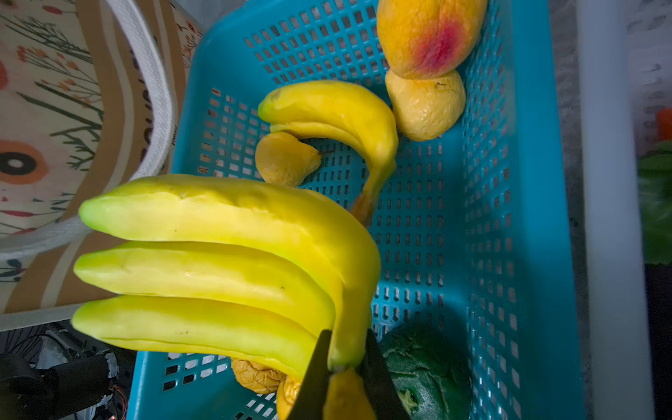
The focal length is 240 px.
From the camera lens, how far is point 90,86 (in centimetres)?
19.1

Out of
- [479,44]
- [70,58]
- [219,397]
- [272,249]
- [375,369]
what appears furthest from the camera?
[219,397]

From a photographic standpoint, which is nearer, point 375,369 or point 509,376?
point 375,369

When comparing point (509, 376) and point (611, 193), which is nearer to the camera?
point (611, 193)

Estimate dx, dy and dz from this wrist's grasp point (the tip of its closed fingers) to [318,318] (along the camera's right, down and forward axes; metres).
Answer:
(-0.010, -0.008, 0.001)

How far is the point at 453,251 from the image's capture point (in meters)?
0.191

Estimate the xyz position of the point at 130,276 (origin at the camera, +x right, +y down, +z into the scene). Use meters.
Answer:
(-0.095, 0.029, 0.104)

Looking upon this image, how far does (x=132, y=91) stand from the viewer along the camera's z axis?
214 millimetres

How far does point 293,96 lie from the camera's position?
0.692 feet

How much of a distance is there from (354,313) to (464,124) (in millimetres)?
176

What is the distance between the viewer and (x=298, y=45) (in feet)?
0.714

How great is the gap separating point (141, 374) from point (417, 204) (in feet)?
0.836

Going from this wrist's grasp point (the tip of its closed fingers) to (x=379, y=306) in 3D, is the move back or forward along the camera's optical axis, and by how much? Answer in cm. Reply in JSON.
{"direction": "forward", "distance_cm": 11.6}

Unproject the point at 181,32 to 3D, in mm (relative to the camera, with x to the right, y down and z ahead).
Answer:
(-203, -203, 293)

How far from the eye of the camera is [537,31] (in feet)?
0.336

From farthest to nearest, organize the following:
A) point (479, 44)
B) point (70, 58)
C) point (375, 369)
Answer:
point (70, 58) > point (479, 44) > point (375, 369)

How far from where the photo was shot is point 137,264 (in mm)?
104

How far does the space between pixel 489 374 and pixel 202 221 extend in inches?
6.53

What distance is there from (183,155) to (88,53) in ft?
0.334

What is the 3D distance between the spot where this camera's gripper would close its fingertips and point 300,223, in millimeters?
48

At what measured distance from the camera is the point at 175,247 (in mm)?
104

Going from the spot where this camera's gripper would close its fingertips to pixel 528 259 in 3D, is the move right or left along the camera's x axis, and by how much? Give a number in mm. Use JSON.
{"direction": "right", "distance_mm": 72}

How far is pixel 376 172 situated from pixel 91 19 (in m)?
0.265

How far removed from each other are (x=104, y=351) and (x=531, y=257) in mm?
565

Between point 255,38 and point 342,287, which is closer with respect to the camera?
point 342,287

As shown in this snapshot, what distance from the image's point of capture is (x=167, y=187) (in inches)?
3.76

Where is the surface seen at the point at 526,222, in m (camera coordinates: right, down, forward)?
(0.071, 0.006, 0.093)
